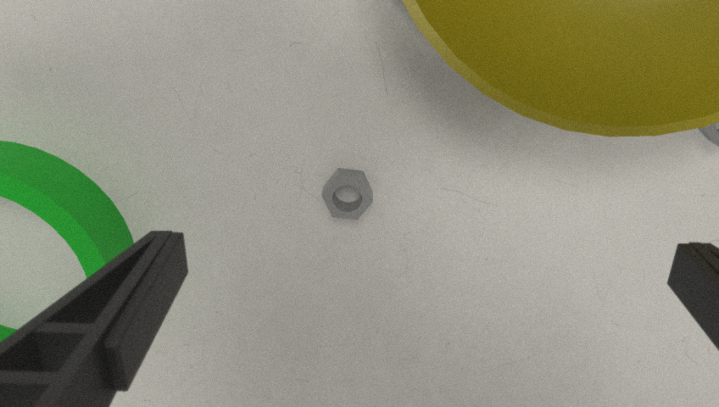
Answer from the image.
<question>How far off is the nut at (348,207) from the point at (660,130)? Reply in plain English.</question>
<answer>The point at (660,130) and the nut at (348,207) sit about 0.105 m from each other.</answer>
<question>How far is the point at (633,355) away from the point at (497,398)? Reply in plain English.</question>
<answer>Measured point to point, the point at (633,355) and the point at (497,398) are 0.059 m apart.</answer>
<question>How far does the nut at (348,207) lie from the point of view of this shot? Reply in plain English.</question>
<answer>The nut at (348,207) has a depth from the camera of 0.225 m.</answer>
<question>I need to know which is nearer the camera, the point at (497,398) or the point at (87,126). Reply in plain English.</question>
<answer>Out of the point at (497,398) and the point at (87,126), closest to the camera is the point at (87,126).</answer>
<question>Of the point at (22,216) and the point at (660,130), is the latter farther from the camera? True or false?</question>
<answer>False</answer>
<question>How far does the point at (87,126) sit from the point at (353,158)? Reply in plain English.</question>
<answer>In the real scene, the point at (353,158) and the point at (87,126) are separated by 0.096 m, point to point.</answer>
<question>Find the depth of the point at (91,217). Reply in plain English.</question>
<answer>The depth of the point at (91,217) is 0.216 m.</answer>
